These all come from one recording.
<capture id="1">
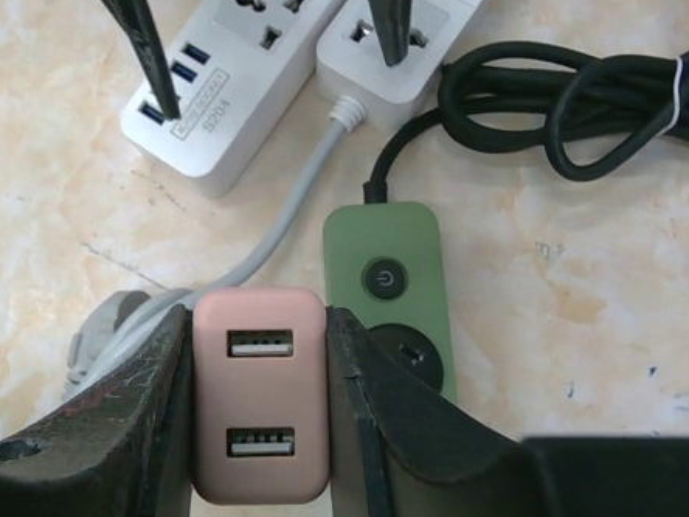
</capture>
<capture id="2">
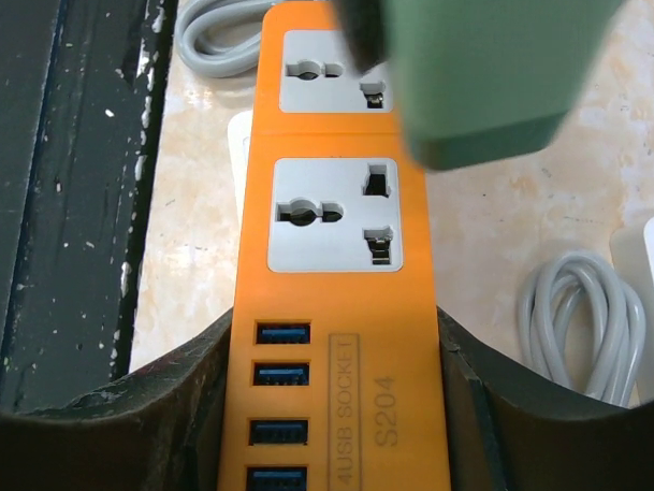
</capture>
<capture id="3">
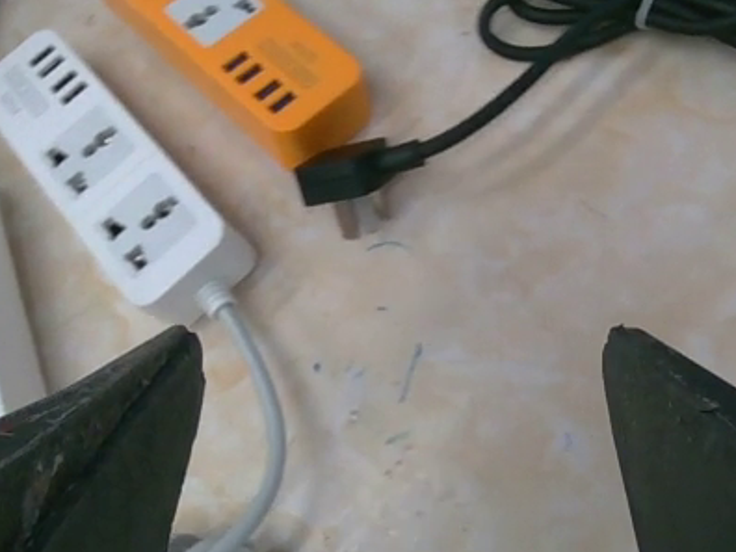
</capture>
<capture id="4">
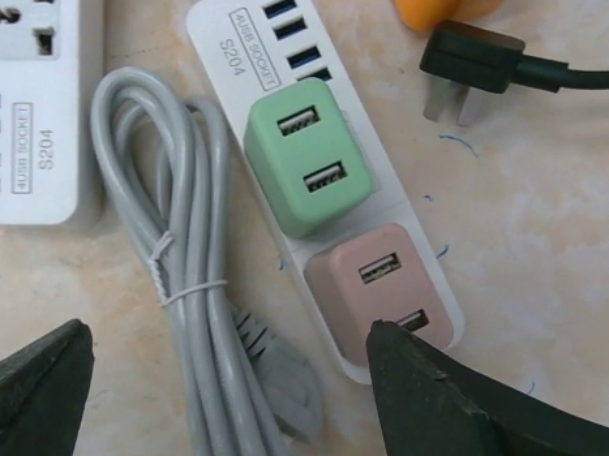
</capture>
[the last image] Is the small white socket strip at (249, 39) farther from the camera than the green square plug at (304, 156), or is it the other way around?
the small white socket strip
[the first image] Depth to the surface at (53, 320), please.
0.284 m
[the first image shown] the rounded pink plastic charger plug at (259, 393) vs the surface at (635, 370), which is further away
the surface at (635, 370)
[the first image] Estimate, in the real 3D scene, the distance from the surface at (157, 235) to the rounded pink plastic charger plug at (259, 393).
0.188 m
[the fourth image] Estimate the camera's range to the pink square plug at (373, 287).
0.163 m
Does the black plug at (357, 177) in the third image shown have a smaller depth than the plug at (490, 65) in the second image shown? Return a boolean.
false
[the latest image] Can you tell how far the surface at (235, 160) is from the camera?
0.240 m
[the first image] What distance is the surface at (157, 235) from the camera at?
0.293 m
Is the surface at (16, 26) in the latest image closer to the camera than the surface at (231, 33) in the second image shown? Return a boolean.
true
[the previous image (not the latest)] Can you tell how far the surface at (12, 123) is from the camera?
0.369 m
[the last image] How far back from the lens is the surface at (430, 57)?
0.228 m
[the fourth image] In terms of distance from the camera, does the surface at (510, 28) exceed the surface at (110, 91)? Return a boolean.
true
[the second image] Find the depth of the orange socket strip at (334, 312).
0.109 m
